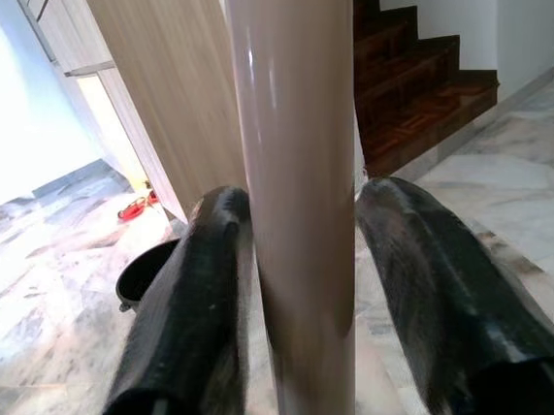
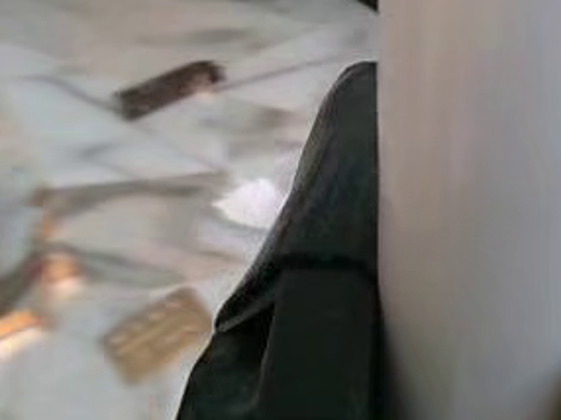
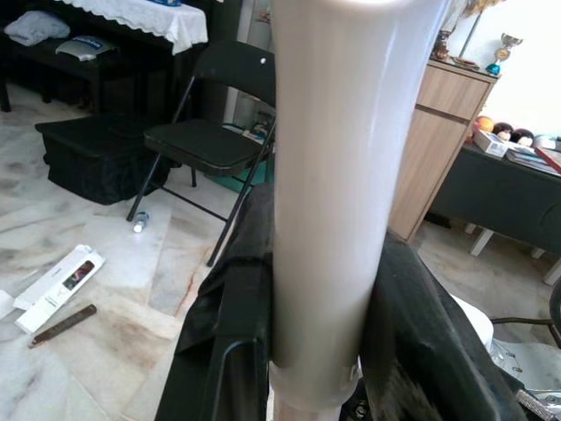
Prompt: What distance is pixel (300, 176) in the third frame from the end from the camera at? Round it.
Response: 8 cm

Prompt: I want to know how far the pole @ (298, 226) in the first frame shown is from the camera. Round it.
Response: 8 cm

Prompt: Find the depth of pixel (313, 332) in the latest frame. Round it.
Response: 7 cm

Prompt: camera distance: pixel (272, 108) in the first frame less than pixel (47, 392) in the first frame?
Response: yes

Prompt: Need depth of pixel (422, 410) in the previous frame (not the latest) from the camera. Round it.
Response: 7 cm

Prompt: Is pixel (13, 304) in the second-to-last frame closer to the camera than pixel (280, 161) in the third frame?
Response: no

